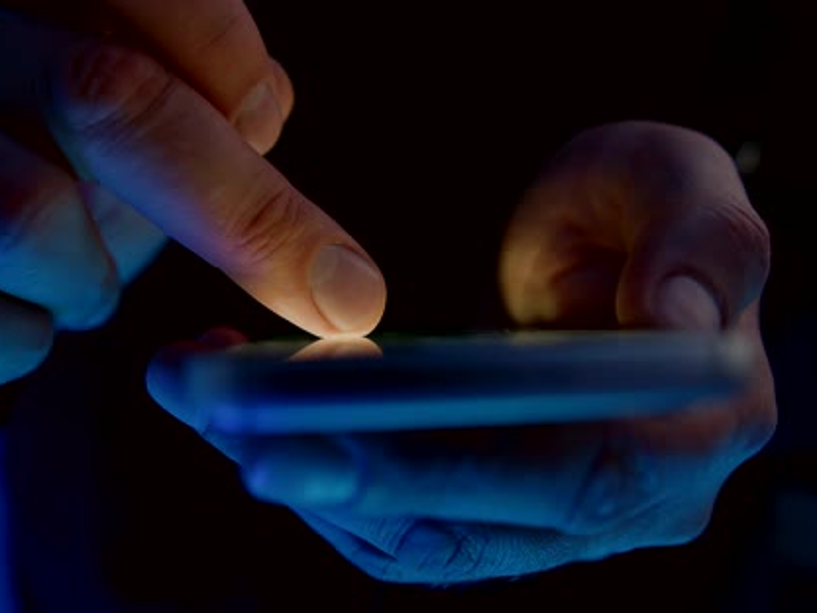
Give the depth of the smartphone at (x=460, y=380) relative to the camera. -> About 0.108 m
